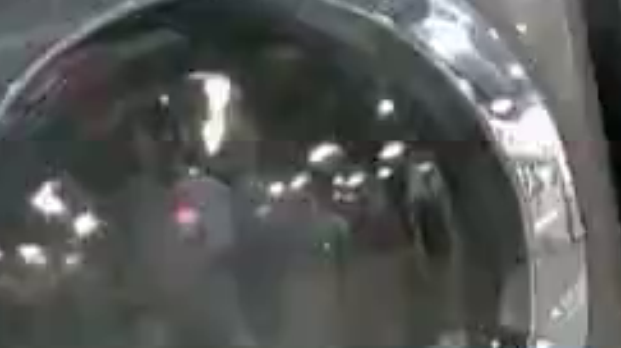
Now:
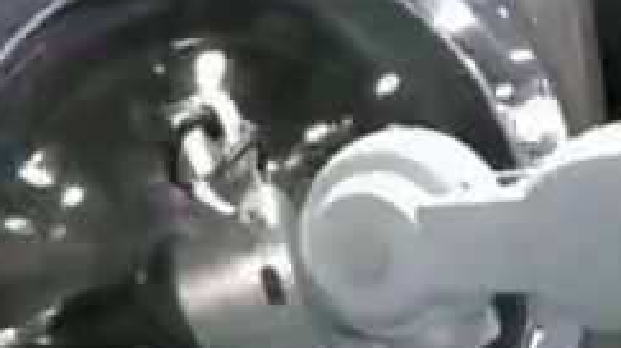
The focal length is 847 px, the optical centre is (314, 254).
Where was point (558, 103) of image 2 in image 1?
[552, 117]
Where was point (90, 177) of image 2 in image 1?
[100, 204]
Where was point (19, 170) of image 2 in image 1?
[30, 199]
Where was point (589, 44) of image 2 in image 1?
[581, 61]
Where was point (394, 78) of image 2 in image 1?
[392, 101]
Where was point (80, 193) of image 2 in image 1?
[91, 219]
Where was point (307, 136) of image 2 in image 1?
[311, 159]
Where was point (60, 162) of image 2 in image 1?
[70, 191]
